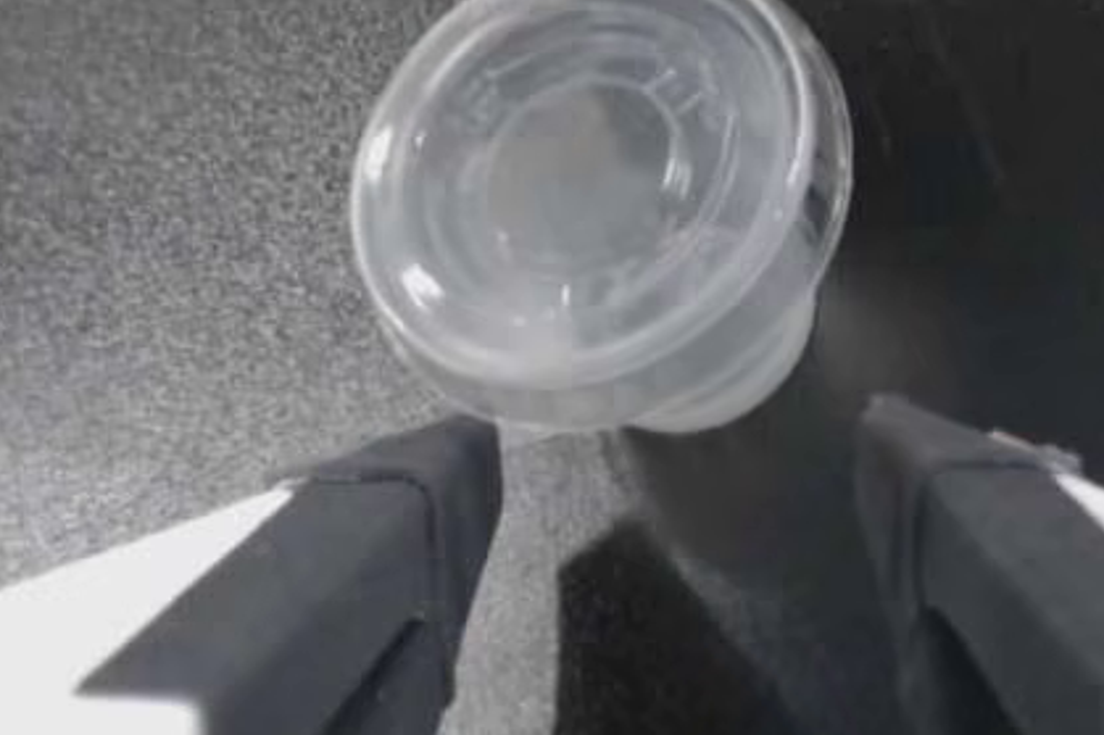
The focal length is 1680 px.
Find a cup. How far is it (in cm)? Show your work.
Location: (599, 183)
Edge pixels: (351, 189), (849, 189)
Apparent size = 849 − 351 = 498 px
True size ≈ 4.3 cm
Distance from the camera = focal length × true size ÷ apparent size = 1680 × 4.3 ÷ 498 = 14.5 cm
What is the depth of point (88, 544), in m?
0.19
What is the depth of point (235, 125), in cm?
20.1
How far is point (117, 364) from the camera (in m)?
0.20
